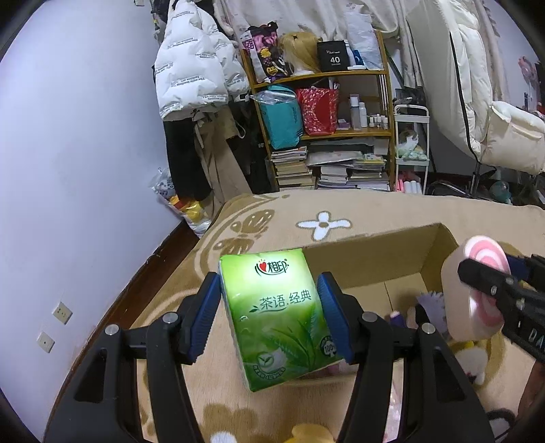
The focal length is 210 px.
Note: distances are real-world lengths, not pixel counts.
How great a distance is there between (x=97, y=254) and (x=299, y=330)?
1099mm

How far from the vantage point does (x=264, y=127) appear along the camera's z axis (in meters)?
1.018

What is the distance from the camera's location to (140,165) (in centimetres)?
96.4

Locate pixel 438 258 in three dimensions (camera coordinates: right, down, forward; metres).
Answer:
(0.230, 0.049, 0.214)

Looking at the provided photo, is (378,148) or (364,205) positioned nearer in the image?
(364,205)

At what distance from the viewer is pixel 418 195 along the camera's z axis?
1.458 feet

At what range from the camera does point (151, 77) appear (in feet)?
2.934

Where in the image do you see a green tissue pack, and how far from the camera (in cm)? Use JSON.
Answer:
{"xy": [279, 317], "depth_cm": 9.2}

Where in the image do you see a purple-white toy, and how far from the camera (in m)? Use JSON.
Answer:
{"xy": [431, 306], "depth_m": 0.182}

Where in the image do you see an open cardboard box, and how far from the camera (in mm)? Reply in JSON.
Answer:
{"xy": [374, 248], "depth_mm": 233}

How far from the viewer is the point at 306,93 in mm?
875

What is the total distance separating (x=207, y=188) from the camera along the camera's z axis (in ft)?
3.587

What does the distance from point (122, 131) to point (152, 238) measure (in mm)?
639

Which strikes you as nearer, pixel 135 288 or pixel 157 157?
pixel 135 288

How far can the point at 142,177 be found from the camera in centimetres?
98.7

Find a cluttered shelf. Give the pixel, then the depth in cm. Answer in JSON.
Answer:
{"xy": [327, 129], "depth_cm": 96.3}

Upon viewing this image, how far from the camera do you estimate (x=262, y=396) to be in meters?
0.198

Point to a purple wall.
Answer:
(85, 136)

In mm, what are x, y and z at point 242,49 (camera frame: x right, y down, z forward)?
(-132, -848, 769)

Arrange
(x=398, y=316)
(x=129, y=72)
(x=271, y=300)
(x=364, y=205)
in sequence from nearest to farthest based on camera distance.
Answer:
(x=271, y=300) < (x=398, y=316) < (x=364, y=205) < (x=129, y=72)

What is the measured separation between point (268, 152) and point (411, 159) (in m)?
0.766

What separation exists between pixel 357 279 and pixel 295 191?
0.360m
